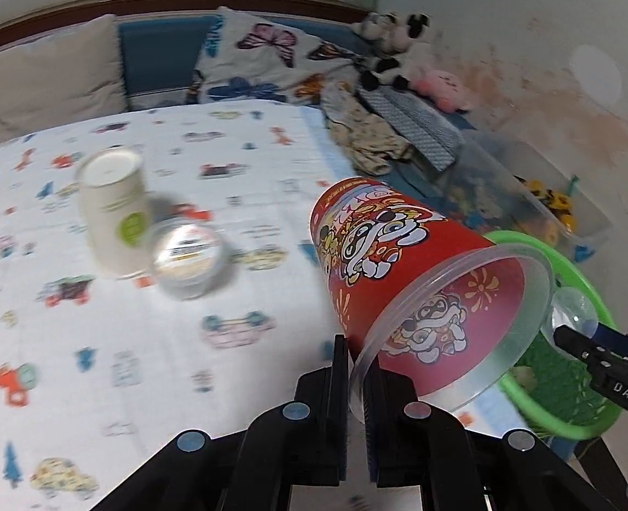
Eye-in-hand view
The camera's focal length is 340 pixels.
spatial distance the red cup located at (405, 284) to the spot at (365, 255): 0.03 m
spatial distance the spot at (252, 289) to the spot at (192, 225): 0.07 m
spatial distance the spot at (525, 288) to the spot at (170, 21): 1.25 m
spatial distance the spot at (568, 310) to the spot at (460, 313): 0.17 m
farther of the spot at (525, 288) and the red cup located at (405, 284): The spot at (525, 288)
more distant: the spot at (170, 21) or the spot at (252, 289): The spot at (170, 21)
